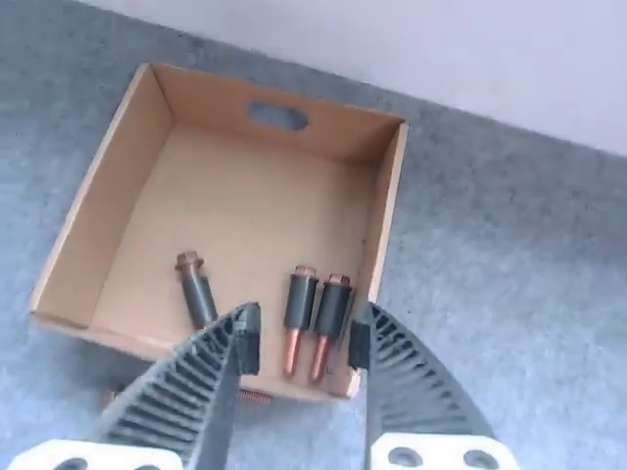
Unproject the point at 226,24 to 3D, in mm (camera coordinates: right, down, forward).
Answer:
(-69, -175, 385)

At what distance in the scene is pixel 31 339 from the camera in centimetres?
30.9

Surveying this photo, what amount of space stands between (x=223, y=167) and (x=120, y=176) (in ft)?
0.251

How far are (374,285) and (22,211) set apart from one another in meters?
0.272

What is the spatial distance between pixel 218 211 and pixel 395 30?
0.192 metres

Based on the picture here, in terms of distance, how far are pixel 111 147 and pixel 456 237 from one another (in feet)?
0.823

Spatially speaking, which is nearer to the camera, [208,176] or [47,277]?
[47,277]

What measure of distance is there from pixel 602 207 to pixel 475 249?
4.40 inches

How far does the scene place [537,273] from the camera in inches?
12.98

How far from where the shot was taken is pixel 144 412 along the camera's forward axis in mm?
84

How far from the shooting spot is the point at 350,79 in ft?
1.280

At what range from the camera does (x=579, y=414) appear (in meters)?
0.299

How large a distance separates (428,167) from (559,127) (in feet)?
0.369

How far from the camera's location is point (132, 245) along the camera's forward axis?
0.326 metres

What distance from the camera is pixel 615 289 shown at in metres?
0.328

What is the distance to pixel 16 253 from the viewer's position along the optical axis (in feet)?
1.083

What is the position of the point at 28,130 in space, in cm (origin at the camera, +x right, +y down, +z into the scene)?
(-22.4, -7.8, 35.9)

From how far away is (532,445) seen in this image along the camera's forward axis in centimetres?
29.2

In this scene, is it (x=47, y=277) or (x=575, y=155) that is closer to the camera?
(x=47, y=277)

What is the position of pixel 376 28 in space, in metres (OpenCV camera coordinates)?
(0.053, -0.153, 0.344)
